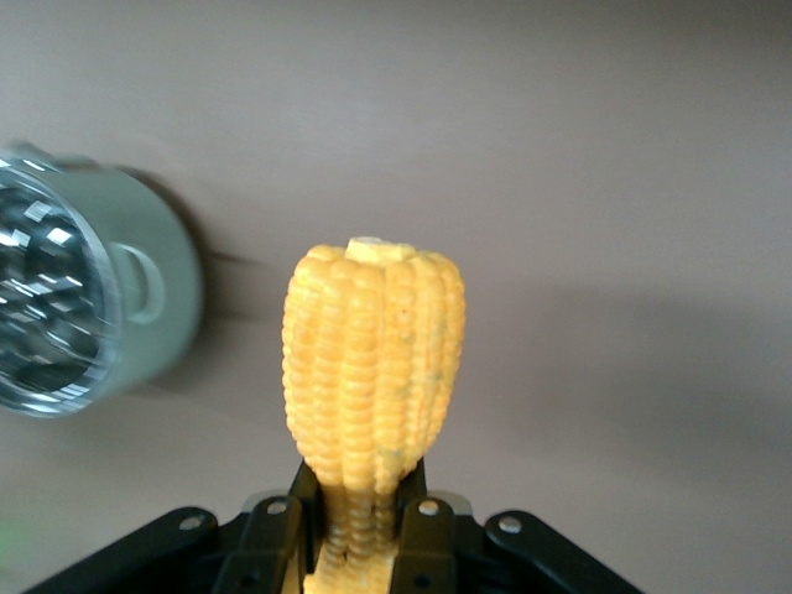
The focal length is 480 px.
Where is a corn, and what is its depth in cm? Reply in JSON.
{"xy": [375, 308], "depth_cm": 11.2}
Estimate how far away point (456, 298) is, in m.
0.118
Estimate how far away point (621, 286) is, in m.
0.440
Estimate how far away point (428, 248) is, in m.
0.475
